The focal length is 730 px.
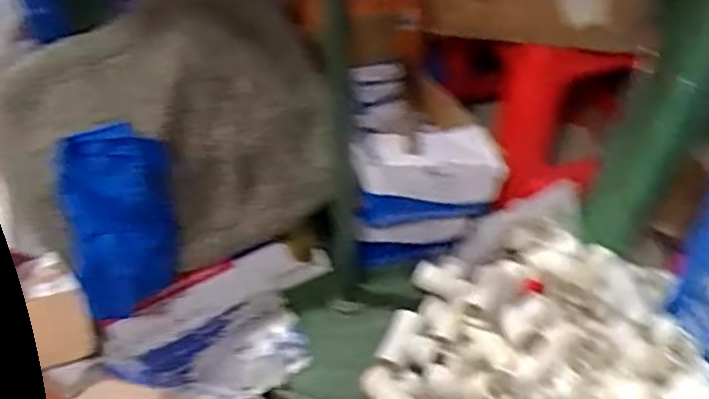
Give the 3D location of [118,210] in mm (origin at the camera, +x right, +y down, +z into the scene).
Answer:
(-337, 16, 1038)

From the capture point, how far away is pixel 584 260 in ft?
4.405

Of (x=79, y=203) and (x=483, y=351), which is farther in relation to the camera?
(x=483, y=351)

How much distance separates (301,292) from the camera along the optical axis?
4.402ft

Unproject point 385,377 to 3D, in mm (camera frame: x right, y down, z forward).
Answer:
(52, 297, 1214)

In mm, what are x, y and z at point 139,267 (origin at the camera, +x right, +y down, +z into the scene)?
(-323, 103, 1092)

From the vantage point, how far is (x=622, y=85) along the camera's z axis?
1.400 metres

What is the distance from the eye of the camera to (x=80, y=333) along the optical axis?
3.923 ft

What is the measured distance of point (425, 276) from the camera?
1.347m

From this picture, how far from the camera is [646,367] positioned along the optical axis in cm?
120.1

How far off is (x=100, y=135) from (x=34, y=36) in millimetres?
276

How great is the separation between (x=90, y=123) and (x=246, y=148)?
238 mm

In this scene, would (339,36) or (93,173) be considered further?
(339,36)

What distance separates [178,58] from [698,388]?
0.985 metres

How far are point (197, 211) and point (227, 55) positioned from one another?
265 millimetres

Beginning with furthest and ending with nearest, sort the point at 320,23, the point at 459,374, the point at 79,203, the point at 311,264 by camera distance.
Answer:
the point at 320,23
the point at 311,264
the point at 459,374
the point at 79,203

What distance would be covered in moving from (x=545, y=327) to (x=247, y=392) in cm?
51.8

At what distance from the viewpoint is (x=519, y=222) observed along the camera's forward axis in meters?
1.414

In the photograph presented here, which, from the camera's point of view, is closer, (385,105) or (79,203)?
(79,203)

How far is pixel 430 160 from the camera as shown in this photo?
4.067ft

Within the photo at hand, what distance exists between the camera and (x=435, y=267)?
53.09 inches

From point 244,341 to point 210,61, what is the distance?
0.499 metres

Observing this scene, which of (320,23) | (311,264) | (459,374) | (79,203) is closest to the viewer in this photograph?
(79,203)
